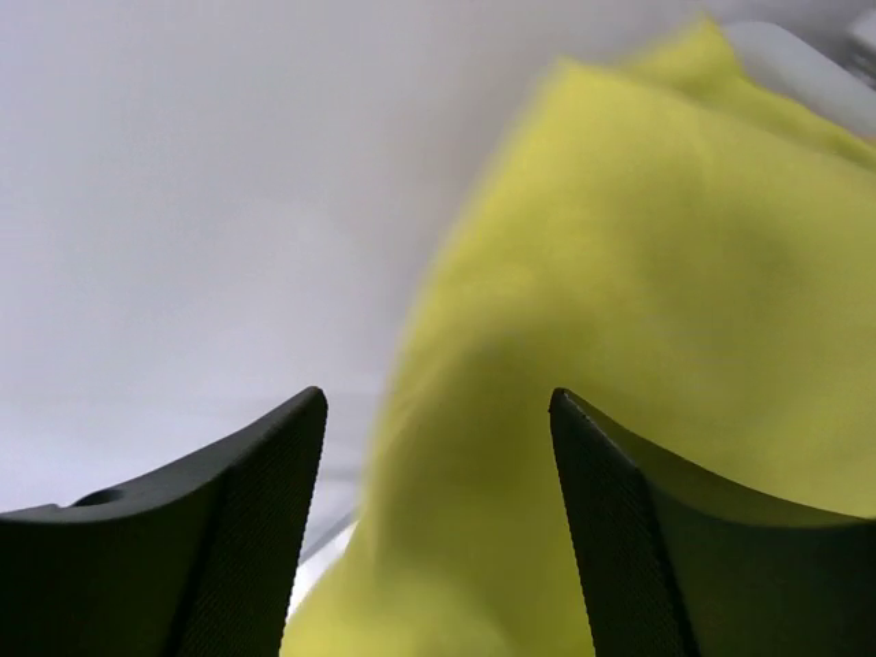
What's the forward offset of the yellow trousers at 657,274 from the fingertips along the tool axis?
8.5 centimetres
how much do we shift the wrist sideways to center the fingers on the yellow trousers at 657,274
9.5 centimetres to the right
